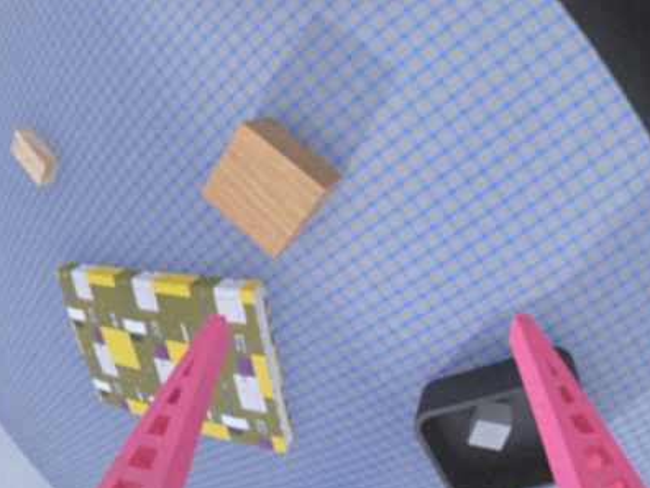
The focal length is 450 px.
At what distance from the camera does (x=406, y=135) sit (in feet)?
0.763

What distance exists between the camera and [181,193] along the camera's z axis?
0.295 m

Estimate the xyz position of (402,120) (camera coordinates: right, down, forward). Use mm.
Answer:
(41, -65, 231)

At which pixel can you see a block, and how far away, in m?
(270, 184), 0.234 m

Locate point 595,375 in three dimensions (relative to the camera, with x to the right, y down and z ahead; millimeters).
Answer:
(167, 87, 241)

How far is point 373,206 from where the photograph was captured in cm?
25.3

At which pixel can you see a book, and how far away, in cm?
[156,331], 32.8 cm

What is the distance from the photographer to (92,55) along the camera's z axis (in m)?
0.286

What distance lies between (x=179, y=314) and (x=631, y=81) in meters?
0.828

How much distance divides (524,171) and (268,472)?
0.326 meters

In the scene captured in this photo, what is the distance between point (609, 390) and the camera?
9.50 inches

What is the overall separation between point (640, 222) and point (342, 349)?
20.0 centimetres

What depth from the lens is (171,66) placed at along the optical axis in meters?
0.266

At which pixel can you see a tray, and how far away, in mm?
(478, 464), 290 mm

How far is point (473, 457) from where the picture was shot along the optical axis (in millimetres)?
289

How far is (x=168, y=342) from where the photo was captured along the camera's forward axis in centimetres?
32.7
